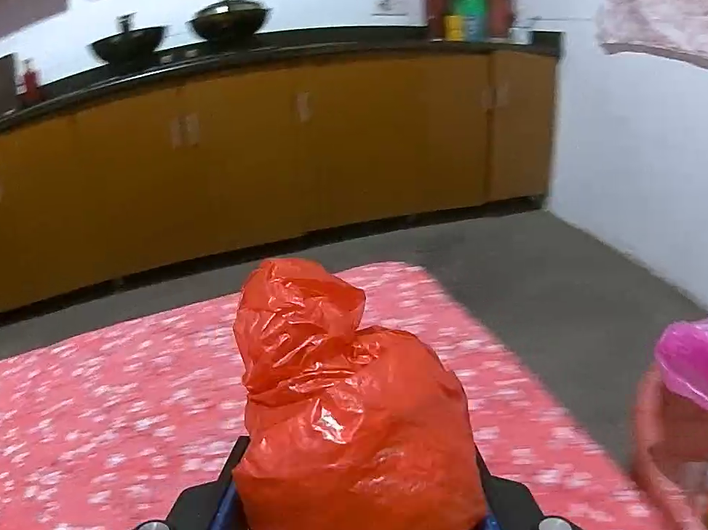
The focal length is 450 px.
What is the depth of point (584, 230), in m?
1.764
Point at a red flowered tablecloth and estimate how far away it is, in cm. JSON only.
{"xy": [81, 440], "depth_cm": 29.3}
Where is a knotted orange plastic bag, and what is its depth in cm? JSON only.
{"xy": [349, 440], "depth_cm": 8.3}
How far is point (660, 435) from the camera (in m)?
0.254
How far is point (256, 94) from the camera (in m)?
1.329
